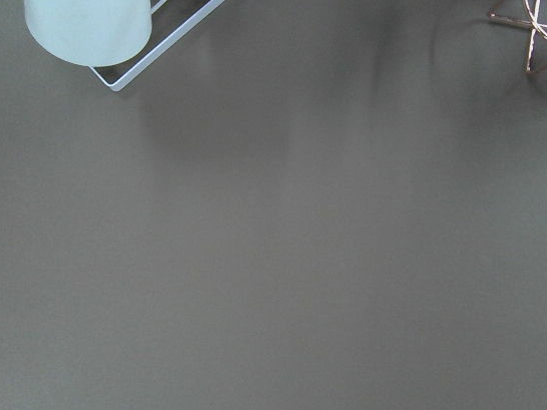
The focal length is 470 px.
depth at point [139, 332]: 0.373 m.
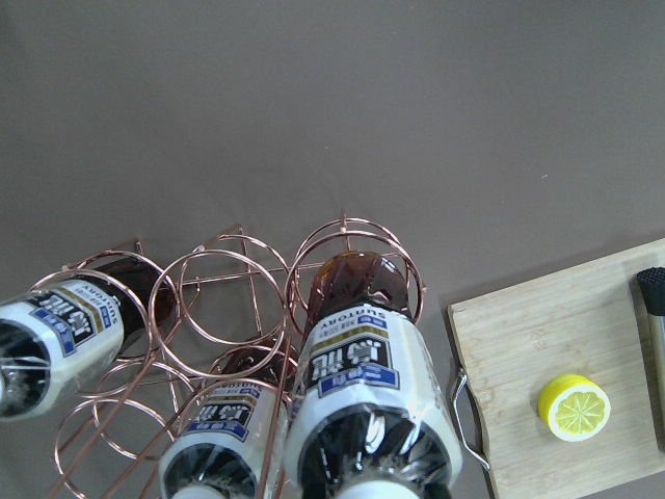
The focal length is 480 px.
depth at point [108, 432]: 0.447 m.
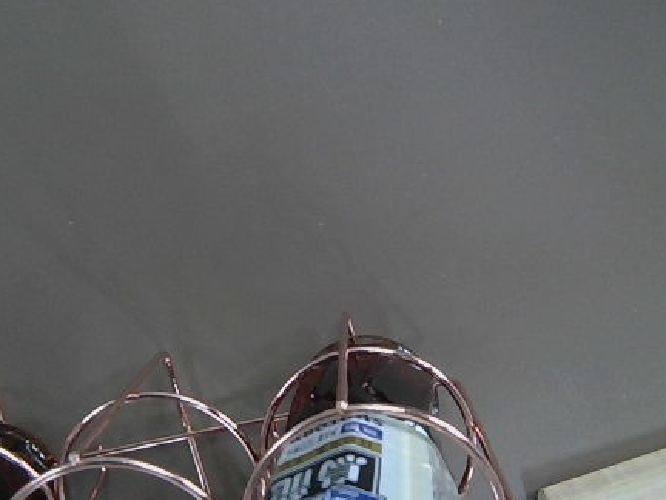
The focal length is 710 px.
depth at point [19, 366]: 0.343 m.
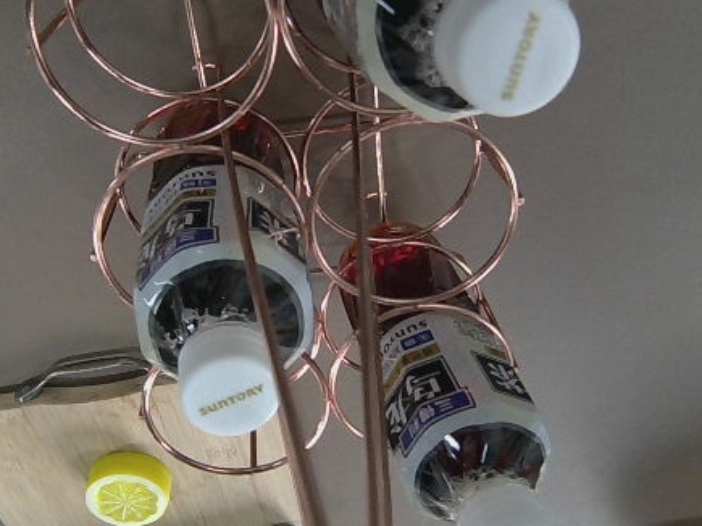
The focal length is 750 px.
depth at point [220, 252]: 0.260 m.
